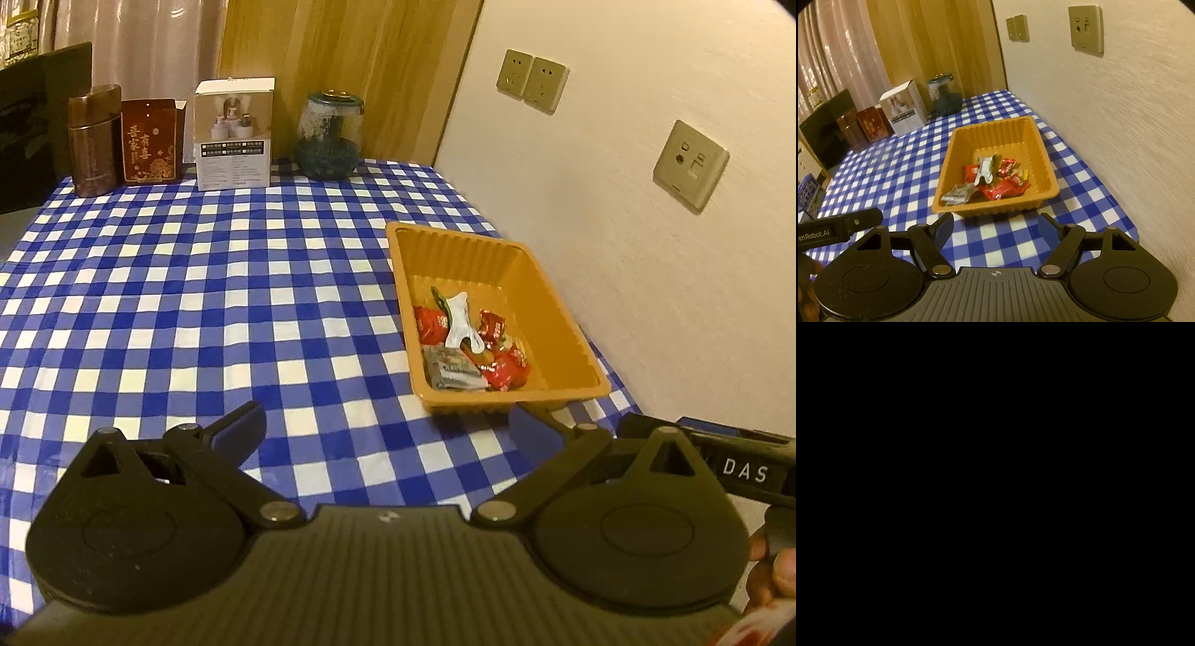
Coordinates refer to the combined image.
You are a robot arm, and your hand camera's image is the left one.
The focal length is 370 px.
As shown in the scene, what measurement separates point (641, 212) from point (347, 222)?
43.3 centimetres

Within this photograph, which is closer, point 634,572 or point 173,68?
point 634,572

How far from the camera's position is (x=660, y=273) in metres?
0.367

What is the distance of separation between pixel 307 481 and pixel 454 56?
821mm

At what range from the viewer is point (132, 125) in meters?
0.460

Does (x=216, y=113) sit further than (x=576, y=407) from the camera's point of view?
Yes

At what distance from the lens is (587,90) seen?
41.9 cm

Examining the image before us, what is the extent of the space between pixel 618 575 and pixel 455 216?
0.675 meters

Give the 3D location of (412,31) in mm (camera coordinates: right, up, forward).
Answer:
(52, 573, 593)

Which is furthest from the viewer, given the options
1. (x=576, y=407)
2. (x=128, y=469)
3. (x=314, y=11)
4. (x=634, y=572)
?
(x=314, y=11)

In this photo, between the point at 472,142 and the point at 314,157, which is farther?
the point at 472,142

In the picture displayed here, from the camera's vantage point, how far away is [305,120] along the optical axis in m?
0.597

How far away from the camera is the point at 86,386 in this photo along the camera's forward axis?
10.53 inches

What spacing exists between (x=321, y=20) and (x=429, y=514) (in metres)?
0.763

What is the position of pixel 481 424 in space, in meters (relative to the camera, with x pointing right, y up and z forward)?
(0.093, -0.109, 0.345)

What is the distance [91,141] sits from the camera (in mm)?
429

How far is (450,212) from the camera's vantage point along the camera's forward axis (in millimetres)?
677

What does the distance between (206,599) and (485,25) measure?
879 mm

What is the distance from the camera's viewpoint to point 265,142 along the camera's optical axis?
0.552 metres

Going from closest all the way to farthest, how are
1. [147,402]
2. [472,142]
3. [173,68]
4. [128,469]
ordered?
1. [128,469]
2. [147,402]
3. [472,142]
4. [173,68]

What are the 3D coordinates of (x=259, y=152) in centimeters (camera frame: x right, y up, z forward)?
(-21.5, 27.2, 55.9)

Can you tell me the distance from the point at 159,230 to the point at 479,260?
470mm

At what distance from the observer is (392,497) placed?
274 mm
